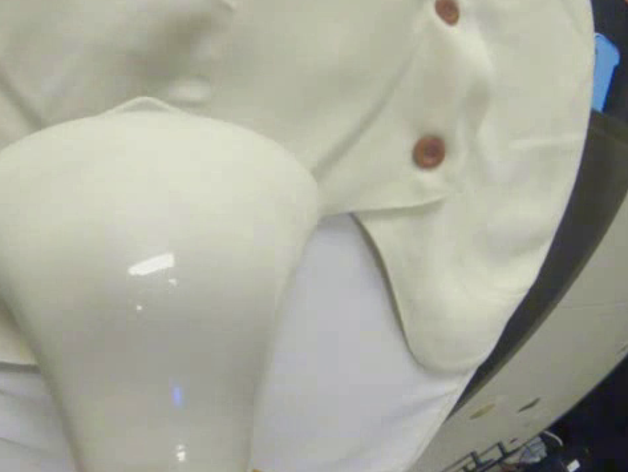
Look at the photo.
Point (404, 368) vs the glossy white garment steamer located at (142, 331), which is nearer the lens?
the glossy white garment steamer located at (142, 331)
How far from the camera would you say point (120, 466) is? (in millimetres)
82 mm
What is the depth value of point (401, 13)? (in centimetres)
15.3 cm
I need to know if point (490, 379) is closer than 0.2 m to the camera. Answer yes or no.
no
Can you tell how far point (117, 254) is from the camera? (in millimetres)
94 mm
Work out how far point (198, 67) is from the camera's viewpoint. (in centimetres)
14.0 cm
